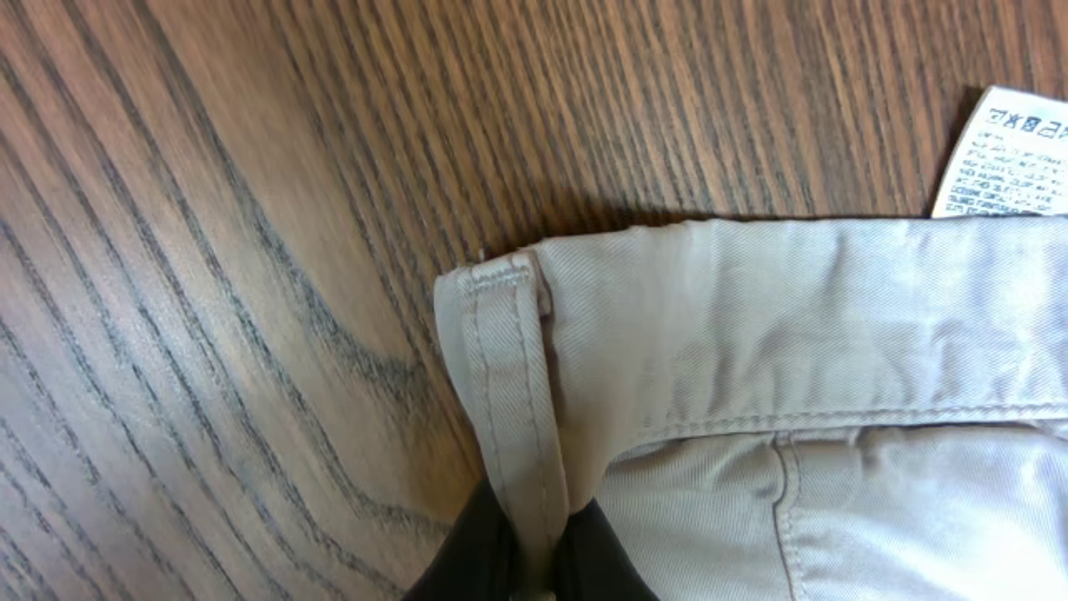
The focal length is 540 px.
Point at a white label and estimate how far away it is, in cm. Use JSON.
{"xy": [1010, 151], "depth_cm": 10.8}
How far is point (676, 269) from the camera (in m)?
0.104
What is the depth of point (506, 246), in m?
0.100
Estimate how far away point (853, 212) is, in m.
0.107
